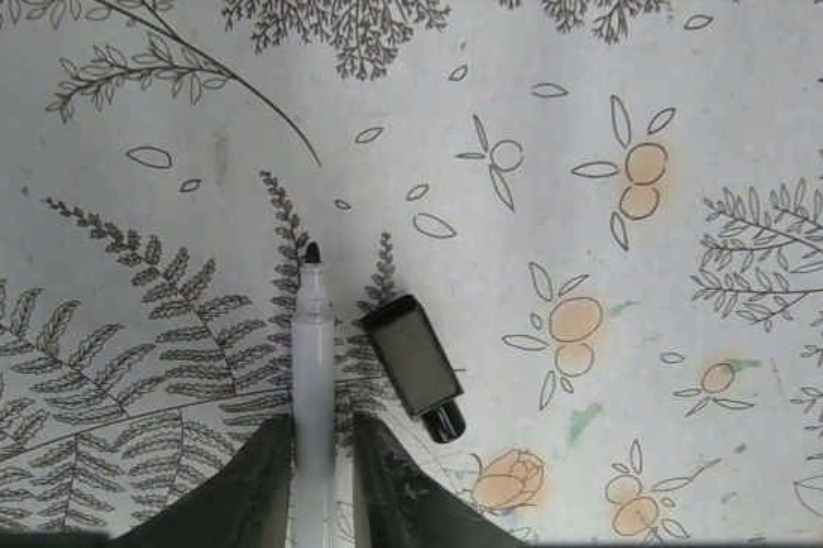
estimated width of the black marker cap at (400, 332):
0.5 in
